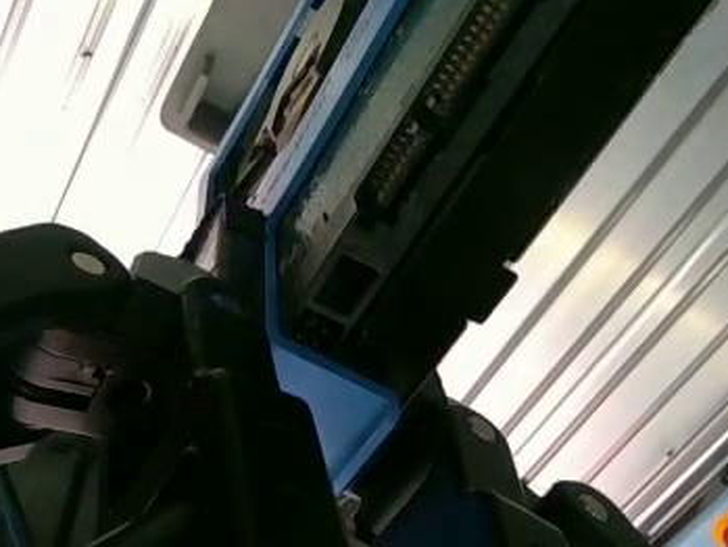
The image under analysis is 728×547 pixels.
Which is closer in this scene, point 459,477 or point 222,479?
point 222,479

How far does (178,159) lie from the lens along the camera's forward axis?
478 millimetres

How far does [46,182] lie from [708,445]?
0.490 meters

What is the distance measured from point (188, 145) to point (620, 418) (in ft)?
1.160

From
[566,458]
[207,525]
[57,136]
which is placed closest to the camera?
[207,525]

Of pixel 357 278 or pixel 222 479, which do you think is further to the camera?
pixel 357 278

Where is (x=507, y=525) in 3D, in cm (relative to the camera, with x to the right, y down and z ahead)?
(1.8, 3.1, 10.2)

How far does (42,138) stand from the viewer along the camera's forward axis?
18.22 inches

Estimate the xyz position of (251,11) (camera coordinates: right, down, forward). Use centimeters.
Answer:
(-5.9, -13.6, 43.9)

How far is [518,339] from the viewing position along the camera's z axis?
561 mm

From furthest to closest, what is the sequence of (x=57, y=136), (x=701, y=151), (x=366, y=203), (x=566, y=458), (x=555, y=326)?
(x=566, y=458)
(x=555, y=326)
(x=701, y=151)
(x=57, y=136)
(x=366, y=203)

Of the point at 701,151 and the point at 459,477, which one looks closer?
the point at 459,477

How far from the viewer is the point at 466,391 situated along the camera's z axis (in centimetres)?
57.6

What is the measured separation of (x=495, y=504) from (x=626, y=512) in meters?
0.585

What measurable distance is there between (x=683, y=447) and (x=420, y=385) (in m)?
0.540

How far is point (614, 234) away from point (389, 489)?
42.9 cm

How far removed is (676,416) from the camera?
1.982 feet

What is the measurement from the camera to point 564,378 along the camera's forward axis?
57.9 centimetres

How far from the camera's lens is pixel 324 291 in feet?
0.433

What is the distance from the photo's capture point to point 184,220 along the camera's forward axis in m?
0.496

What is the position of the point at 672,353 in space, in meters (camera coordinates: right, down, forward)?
(0.204, 0.055, 0.579)

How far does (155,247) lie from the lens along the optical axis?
0.501 m

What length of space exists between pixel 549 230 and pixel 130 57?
0.268 metres
